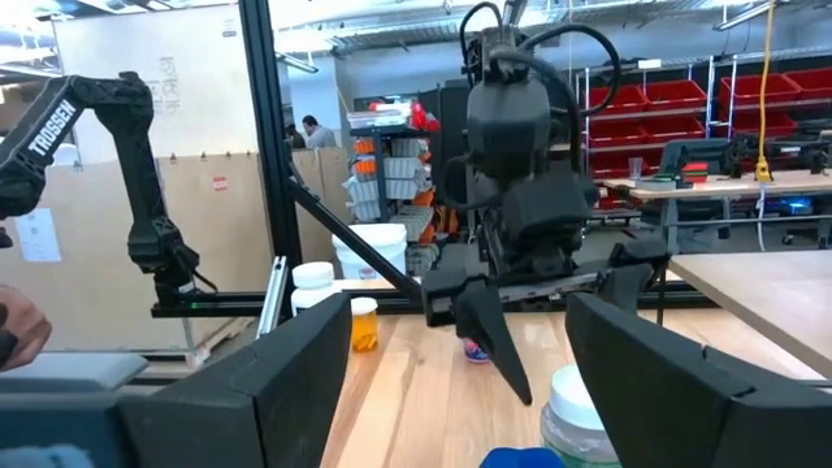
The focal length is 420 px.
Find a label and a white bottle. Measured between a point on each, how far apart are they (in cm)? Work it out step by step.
Label: pixel (221, 182), depth ≈ 247.6 cm
White bottle: pixel (313, 274), depth ≈ 52.6 cm
Difference in the image plane ≈ 109.3 cm
Depth difference = 247.6 − 52.6 = 195.0 cm
Straight-line distance = √(difference in the image plane² + depth difference²) = √(109.3² + 195.0²) = 223.5 cm
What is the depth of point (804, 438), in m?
0.048
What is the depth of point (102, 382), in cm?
70.4
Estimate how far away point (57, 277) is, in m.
2.151
